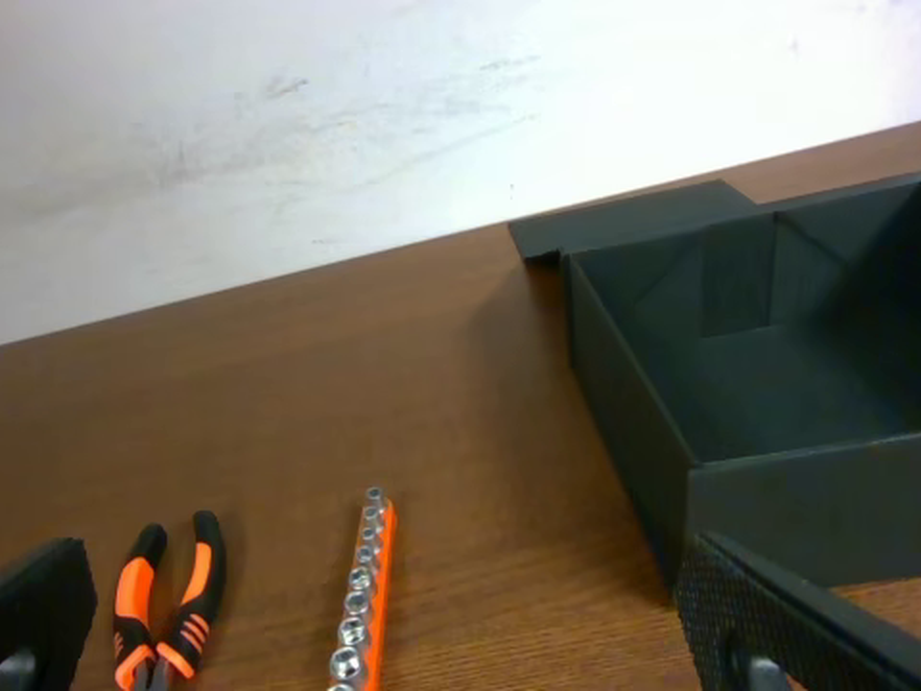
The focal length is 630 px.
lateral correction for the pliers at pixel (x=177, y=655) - left
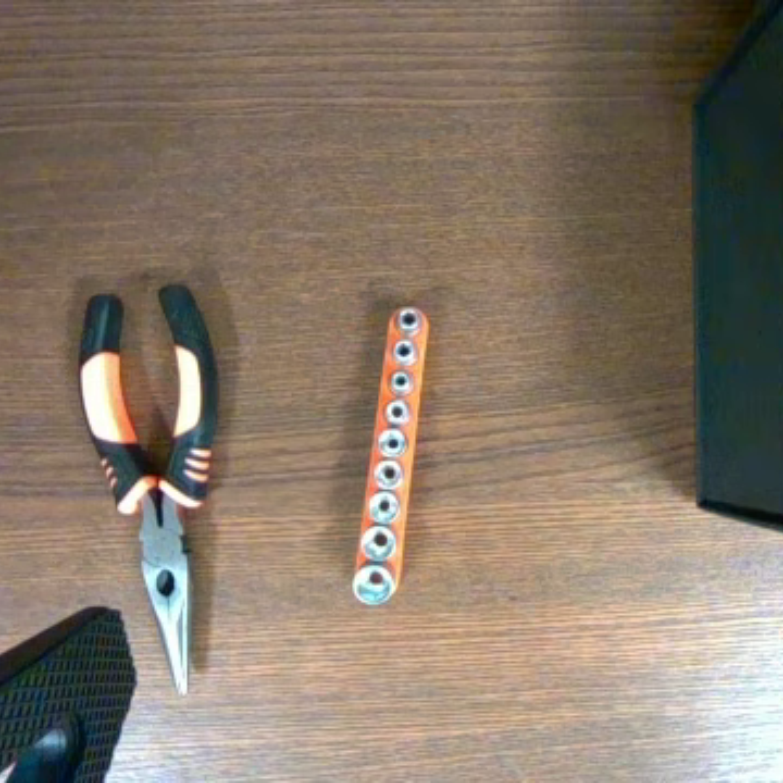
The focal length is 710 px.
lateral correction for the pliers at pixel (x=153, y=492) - left
